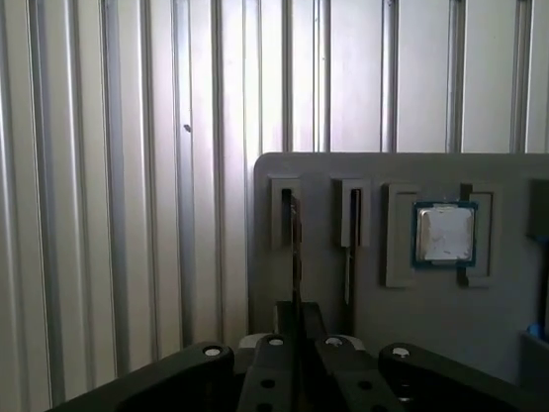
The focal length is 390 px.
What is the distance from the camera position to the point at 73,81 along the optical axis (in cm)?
21.7

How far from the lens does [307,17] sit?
22.1cm

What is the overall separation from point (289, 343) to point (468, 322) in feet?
0.532

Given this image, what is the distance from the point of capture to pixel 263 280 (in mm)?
224

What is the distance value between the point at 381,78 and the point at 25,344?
0.855 feet

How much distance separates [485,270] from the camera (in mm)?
221

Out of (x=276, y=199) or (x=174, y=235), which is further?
(x=174, y=235)

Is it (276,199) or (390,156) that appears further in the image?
(390,156)

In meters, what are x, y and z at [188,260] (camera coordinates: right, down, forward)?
(-0.051, 0.032, 0.229)

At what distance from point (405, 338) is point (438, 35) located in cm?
17.7

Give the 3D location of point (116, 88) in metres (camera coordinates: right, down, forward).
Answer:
(-0.090, -0.066, 0.219)

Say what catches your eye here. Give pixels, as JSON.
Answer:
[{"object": "ram", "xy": [295, 252]}]

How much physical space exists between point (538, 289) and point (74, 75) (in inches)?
11.65

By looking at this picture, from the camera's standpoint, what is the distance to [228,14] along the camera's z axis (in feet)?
0.716

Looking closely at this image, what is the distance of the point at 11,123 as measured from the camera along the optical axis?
21.6cm

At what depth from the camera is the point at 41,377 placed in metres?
0.229

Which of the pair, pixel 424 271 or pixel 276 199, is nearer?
pixel 276 199

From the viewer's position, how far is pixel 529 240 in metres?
0.229
